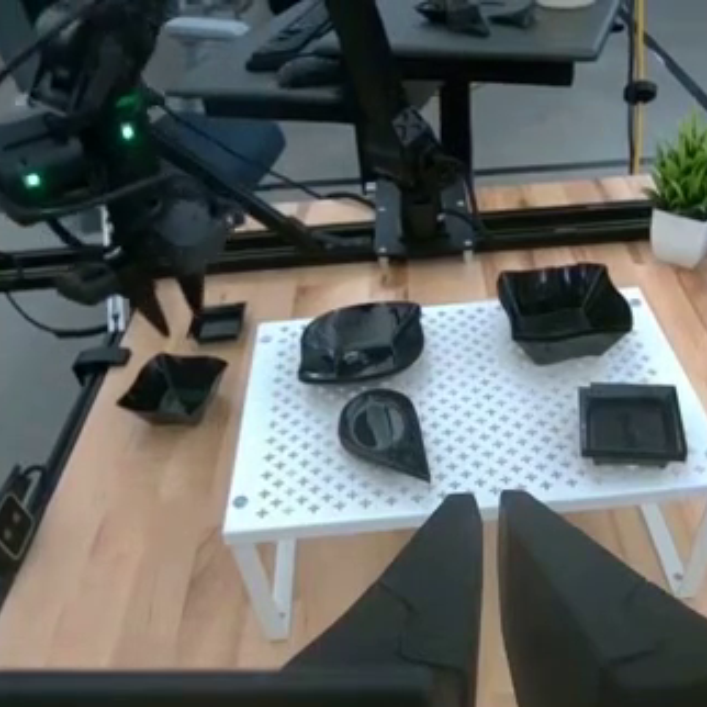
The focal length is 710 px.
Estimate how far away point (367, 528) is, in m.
0.433
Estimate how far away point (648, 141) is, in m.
3.145
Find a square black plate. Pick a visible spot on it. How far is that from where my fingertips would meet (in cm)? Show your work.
Where the fingertips would meet: pixel (494, 520), depth ≈ 10.9 cm
Square black plate: pixel (631, 413), depth ≈ 45.9 cm
Ahead = object depth - fingertip depth = 45.9 - 10.9 = 35.0 cm
Right of the fingertips ≈ 12.2 cm
Down from the fingertips ≈ -0.9 cm
Distance = √(ahead² + right² + down²) = √(35.0² + 12.2² + (-0.9)²) = 37.1 cm
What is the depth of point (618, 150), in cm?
308.4
